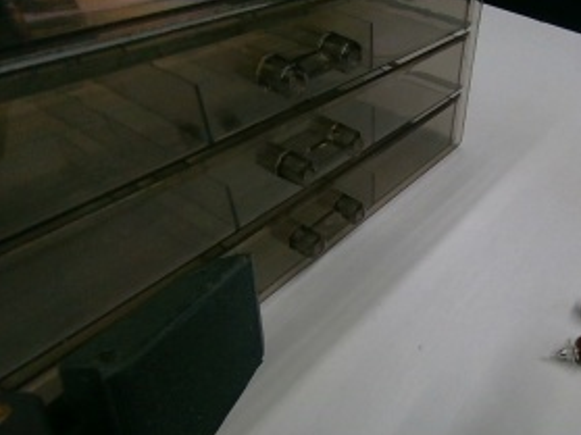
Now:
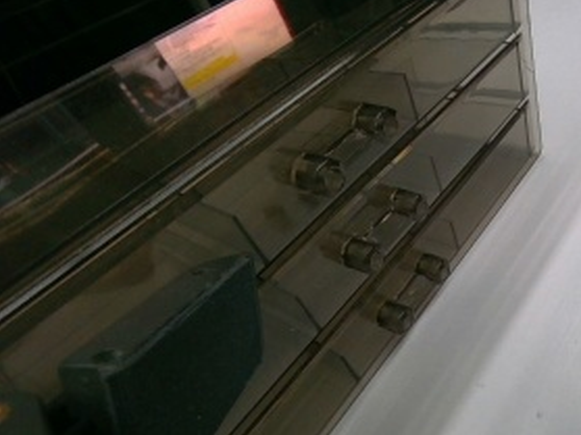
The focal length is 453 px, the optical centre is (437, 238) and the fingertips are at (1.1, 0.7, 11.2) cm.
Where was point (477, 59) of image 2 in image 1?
[422, 42]
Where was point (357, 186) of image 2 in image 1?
[305, 106]
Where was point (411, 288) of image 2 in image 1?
[327, 220]
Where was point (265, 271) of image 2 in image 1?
[204, 151]
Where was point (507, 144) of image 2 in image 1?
[430, 128]
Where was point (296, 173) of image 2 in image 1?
[262, 68]
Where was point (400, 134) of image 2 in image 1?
[347, 78]
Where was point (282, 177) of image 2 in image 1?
[245, 69]
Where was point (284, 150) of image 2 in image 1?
[251, 47]
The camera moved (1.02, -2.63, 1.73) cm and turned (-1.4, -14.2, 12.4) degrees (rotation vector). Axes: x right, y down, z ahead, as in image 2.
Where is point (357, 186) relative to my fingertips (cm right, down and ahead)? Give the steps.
Same point in image 1: (305, 106)
Lens distortion: small
Without the rotation = (305, 106) rotated by (1.4, 14.2, -12.4) degrees = (394, 119)
Parallax in y = 119 - 186 = -67 px
Pixels from centre = 119 - 238 = -119 px
Depth = (focal length * move down - pixels from centre * move ahead) / parallax = (453 * (-2.63) - (-119) * 1.73) / (-67) = (-1191.39 - (-205.87)) / (-67) = -985.52 / (-67) = 14.7 cm
Right of the camera = (x - centre x) * depth / focal length = (357 - 437) * 14.7 / 453 = -2.6 cm
Down from the camera = (y - centre y) * depth / focal length = (186 - 238) * 14.7 / 453 = -1.7 cm
Offset = (right, down, depth) - fingertips = (-2.6, -1.7, 14.7) - (1.1, 0.7, 11.2) = (-3.7, -2.4, 3.5) cm
Would the fingertips close on that exact spot? no
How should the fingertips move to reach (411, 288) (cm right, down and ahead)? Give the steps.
Same point in image 1: (327, 220)
Lens distortion: small
Without the rotation = (327, 220) rotated by (1.4, 14.2, -12.4) degrees = (438, 221)
Parallax in y = 221 - 288 = -67 px
Pixels from centre = 221 - 238 = -17 px
Depth = (focal length * move down - pixels from centre * move ahead) / parallax = (453 * (-2.63) - (-17) * 1.73) / (-67) = (-1191.39 - (-29.41)) / (-67) = -1161.98 / (-67) = 17.3 cm
Right of the camera = (x - centre x) * depth / focal length = (411 - 437) * 17.3 / 453 = -1.0 cm
Down from the camera = (y - centre y) * depth / focal length = (288 - 238) * 17.3 / 453 = 1.9 cm
Offset = (right, down, depth) - fingertips = (-1.0, 1.9, 17.3) - (1.1, 0.7, 11.2) = (-2.1, 1.2, 6.1) cm
Would the fingertips close on that exact spot? no
